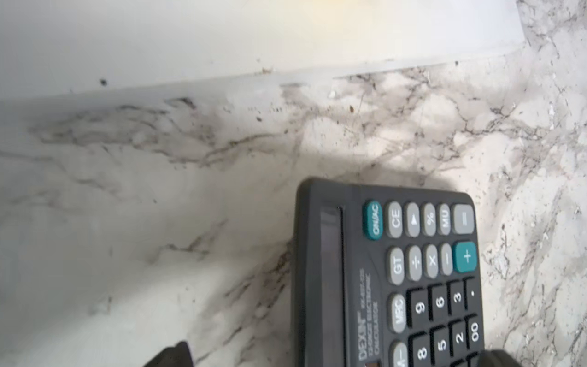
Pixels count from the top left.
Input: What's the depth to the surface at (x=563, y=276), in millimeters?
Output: 240
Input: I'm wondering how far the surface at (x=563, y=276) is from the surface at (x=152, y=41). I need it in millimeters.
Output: 334
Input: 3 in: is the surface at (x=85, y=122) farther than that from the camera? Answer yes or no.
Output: yes
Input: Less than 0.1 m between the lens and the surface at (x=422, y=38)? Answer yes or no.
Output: no
